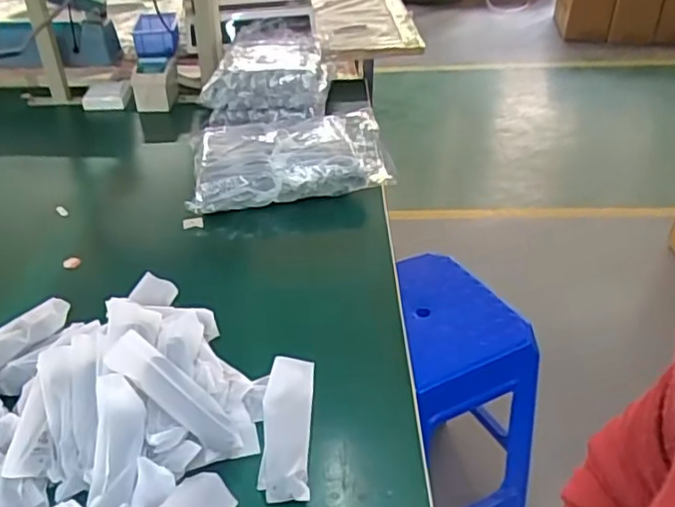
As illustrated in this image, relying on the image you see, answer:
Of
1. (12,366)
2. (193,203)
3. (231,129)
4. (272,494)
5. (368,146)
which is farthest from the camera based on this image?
(368,146)

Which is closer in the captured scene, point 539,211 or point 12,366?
point 12,366

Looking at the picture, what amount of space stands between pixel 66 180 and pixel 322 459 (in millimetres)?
772

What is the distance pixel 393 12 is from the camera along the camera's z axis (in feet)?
5.473

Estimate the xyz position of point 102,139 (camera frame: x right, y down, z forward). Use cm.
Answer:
(-50.9, -24.7, 135.5)

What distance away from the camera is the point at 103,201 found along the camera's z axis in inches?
46.83

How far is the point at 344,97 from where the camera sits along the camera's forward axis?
1.449 meters

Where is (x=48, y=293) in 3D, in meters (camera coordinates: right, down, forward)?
(-0.572, 0.079, 1.229)

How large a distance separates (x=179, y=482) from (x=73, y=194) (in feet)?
2.440

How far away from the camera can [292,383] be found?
26.76 inches

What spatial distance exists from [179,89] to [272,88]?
0.340 metres

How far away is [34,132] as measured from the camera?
1333mm

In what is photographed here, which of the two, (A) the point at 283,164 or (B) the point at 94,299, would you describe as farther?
(B) the point at 94,299

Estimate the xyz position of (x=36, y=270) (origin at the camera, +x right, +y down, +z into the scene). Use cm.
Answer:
(-58.5, 3.2, 120.4)

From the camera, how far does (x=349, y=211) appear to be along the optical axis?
3.578 ft

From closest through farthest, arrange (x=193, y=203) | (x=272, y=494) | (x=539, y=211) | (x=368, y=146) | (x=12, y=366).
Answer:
1. (x=272, y=494)
2. (x=12, y=366)
3. (x=193, y=203)
4. (x=368, y=146)
5. (x=539, y=211)

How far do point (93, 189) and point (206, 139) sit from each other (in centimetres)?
27.6

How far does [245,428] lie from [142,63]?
0.897m

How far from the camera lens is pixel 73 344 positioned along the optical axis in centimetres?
66.1

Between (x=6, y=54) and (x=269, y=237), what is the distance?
2.218ft

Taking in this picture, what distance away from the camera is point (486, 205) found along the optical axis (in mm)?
2546

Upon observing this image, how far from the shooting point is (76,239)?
1191mm

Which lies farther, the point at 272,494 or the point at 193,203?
the point at 193,203
